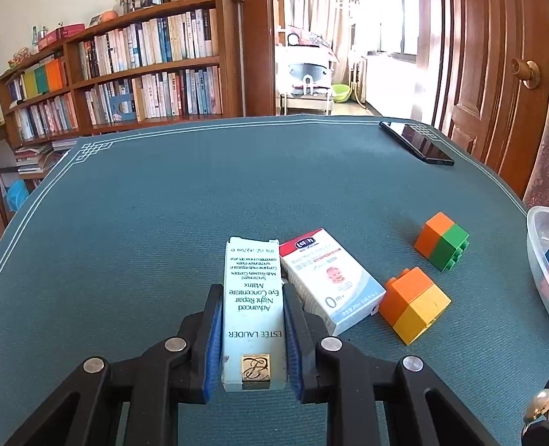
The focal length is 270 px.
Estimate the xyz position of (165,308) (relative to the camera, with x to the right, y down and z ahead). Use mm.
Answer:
(-79, 63, 181)

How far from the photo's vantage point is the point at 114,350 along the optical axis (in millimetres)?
148

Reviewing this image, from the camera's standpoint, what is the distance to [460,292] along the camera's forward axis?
0.635 feet

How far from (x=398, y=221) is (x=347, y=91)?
4187 millimetres

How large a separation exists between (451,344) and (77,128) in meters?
1.612

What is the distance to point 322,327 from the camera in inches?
3.56

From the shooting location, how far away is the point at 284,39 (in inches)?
140.66

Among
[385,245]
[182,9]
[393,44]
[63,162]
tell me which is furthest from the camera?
[393,44]

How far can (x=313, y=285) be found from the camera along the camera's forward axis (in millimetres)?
174

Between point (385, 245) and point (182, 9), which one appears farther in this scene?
point (182, 9)

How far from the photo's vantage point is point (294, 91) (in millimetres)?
2787

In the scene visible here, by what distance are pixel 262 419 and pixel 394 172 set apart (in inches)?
12.97

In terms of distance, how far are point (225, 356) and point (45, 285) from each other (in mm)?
213

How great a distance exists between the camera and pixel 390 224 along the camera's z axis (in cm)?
26.0

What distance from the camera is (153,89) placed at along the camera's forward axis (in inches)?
39.57

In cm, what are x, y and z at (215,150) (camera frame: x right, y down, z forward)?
(-8.5, -10.5, 37.9)

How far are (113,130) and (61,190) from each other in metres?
0.999

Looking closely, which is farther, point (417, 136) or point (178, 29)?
point (178, 29)

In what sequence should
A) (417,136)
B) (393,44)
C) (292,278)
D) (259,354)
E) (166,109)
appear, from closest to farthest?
(259,354) < (292,278) < (417,136) < (166,109) < (393,44)

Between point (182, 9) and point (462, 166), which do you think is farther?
point (182, 9)

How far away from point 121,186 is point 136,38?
1012mm

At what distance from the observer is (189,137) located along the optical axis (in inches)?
16.68

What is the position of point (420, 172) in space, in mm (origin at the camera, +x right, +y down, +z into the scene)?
(211, -72, 349)
